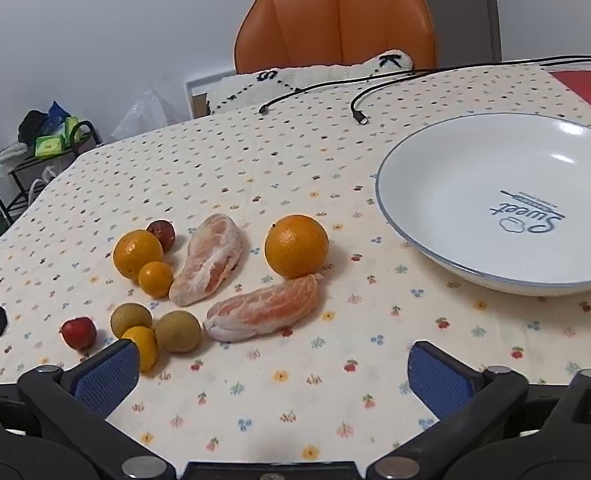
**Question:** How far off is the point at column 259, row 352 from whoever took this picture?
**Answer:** Somewhere near 239 millimeters.

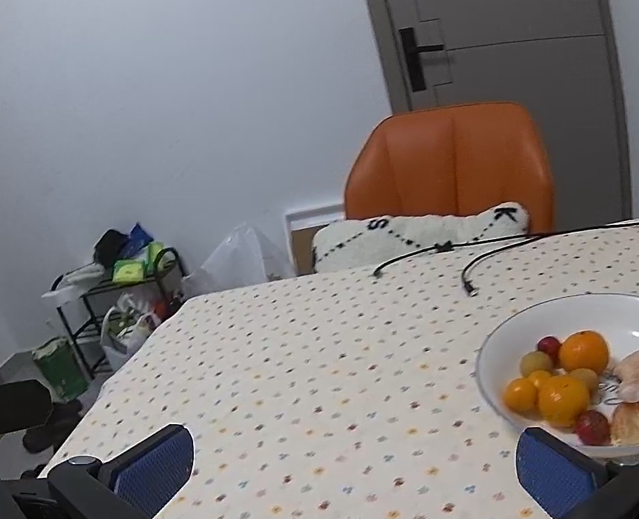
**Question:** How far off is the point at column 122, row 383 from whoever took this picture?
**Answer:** Somewhere near 577 millimeters.

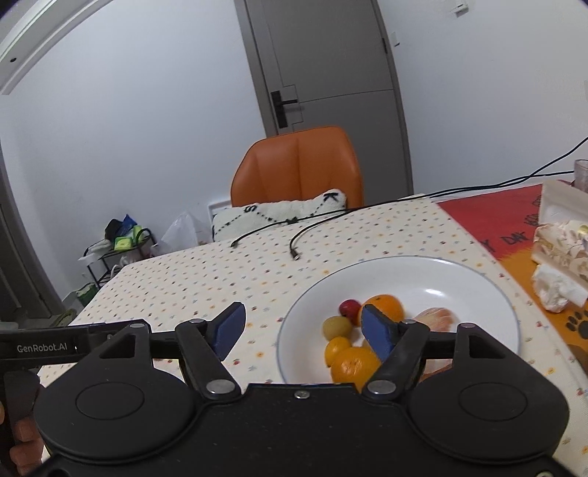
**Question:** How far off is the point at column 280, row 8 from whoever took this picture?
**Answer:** Somewhere near 1223 millimeters.

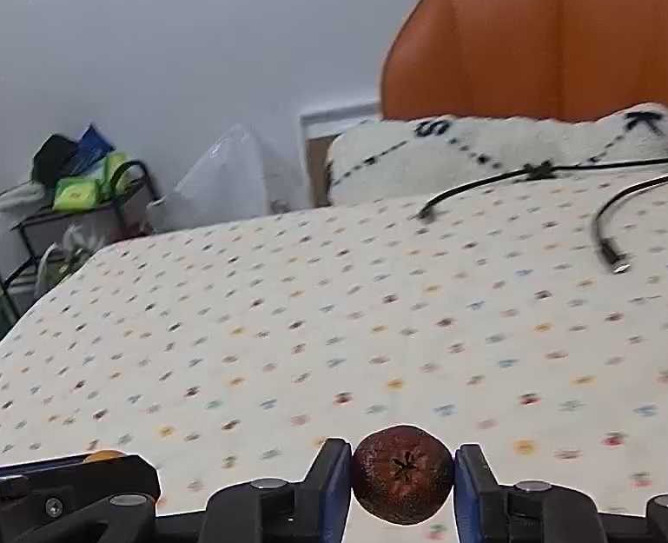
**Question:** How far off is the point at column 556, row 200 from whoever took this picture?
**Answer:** Somewhere near 441 millimeters.

